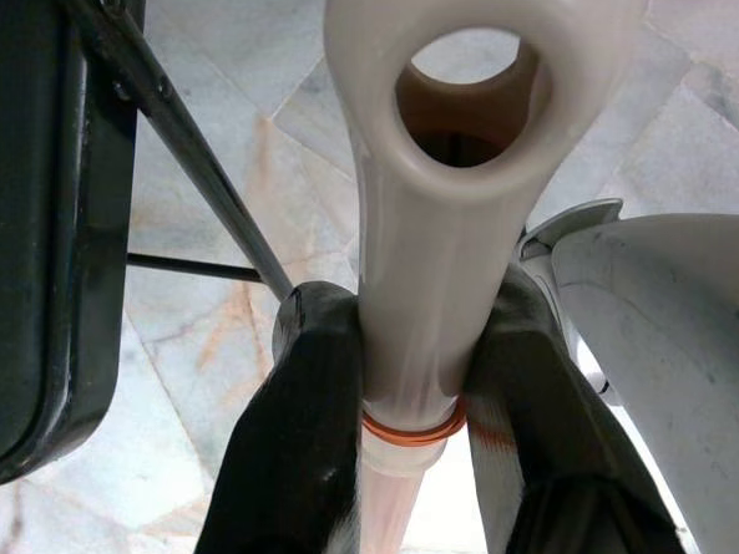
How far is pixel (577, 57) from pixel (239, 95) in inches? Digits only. 26.2
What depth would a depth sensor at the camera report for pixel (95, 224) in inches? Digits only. 10.1
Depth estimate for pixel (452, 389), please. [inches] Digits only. 3.5
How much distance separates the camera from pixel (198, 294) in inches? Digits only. 28.4
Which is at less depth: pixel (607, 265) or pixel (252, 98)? pixel (607, 265)
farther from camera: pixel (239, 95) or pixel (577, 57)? pixel (239, 95)
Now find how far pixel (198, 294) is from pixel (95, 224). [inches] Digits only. 18.8
